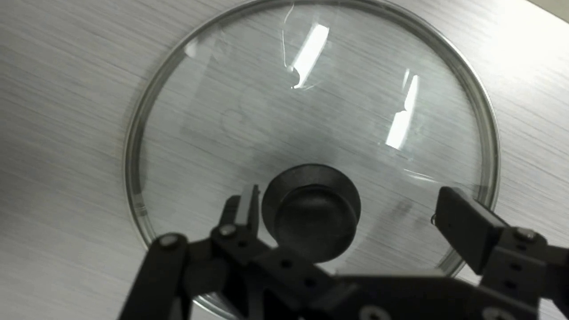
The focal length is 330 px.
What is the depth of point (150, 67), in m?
0.205
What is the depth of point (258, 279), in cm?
9.3
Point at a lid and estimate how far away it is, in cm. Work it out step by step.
Pixel: (329, 83)
Opposite edges: (128, 132), (497, 138)
Size in the image = √((497 - 128)² + (138 - 132)²) = 369 px
Actual size ≈ 24.3 cm
Depth = focal length · actual size / size in the image = 330 · 24.3 / 369 = 21.7 cm
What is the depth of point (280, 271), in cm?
8.9
